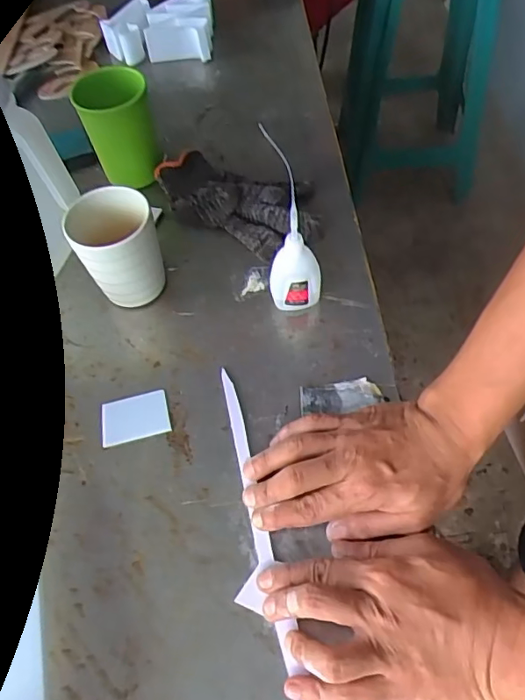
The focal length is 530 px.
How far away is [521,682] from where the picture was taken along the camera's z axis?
0.939ft

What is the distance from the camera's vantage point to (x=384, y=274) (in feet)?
4.86

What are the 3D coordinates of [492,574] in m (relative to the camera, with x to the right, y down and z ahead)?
(0.141, 0.138, 0.329)

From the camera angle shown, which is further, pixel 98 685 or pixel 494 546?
pixel 494 546

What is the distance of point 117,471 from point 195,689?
16.4 centimetres

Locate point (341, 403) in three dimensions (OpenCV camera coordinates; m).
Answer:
(0.064, 0.044, 0.438)

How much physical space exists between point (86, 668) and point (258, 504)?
154 mm

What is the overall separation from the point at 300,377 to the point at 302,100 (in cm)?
41.7

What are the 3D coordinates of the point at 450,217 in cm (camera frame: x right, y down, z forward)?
(54.3, -38.4, 154.1)

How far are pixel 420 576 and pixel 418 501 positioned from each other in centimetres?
4.9

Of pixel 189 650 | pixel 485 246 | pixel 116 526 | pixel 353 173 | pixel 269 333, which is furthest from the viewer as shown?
pixel 353 173

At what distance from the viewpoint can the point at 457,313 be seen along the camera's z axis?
137.9 centimetres

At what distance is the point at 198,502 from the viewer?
40.6 centimetres

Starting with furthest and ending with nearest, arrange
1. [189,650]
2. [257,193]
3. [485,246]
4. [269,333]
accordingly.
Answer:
[485,246] → [257,193] → [269,333] → [189,650]

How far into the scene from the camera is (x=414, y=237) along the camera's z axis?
5.000ft

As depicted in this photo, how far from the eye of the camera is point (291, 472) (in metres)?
0.36

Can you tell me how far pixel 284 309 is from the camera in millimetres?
495

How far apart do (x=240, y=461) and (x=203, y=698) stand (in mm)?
156

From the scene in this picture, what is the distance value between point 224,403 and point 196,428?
3.1 cm

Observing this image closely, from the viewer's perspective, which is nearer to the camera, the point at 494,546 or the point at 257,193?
the point at 257,193

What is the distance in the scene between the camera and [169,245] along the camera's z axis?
0.56 metres

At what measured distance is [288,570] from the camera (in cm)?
35.9

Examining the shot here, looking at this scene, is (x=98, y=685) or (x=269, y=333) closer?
(x=98, y=685)
